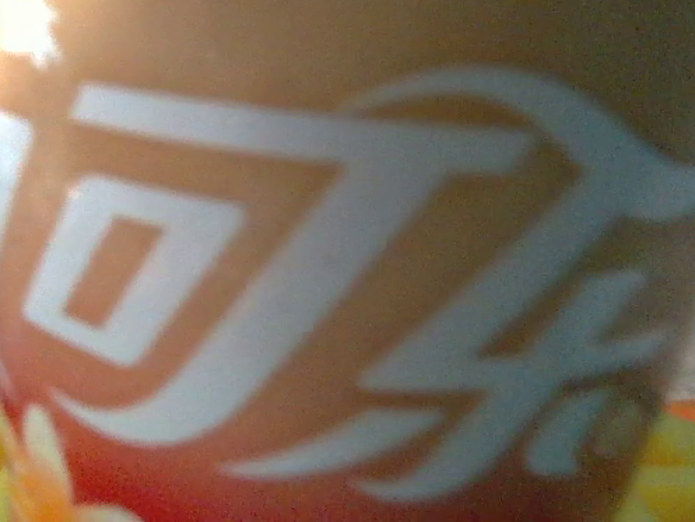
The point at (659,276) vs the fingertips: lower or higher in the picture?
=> In the picture, the point at (659,276) appears higher than the fingertips.
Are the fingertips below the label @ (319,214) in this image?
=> Yes.
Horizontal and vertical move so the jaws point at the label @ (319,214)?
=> About 0 inches right and 2 inches up.
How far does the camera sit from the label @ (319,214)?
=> 2 inches from the camera.
